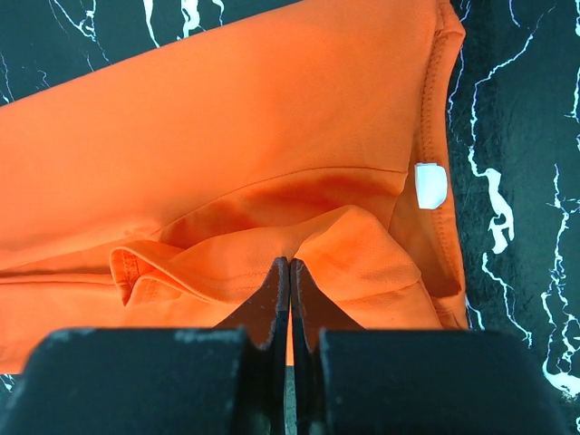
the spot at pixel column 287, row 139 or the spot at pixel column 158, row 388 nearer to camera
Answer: the spot at pixel column 158, row 388
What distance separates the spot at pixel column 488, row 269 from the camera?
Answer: 21.8 cm
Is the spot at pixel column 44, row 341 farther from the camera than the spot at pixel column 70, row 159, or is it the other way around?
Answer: the spot at pixel column 70, row 159
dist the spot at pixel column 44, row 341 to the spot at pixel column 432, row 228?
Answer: 20.1 cm
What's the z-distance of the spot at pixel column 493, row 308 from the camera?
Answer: 22.5 cm
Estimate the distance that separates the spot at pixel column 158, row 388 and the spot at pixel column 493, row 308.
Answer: 24.2 cm
